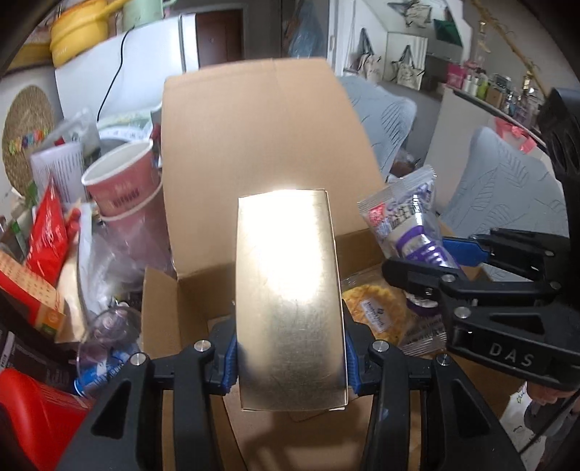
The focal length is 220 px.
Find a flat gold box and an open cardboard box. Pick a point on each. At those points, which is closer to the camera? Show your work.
Flat gold box: pixel (290, 289), depth ≈ 8.8 cm
Open cardboard box: pixel (260, 145), depth ≈ 20.4 cm
Depths: 8.8 < 20.4
Closer: flat gold box
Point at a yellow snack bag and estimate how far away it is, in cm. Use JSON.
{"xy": [377, 307], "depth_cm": 21.3}
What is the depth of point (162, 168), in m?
0.181
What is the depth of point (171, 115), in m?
0.188
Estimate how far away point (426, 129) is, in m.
1.449
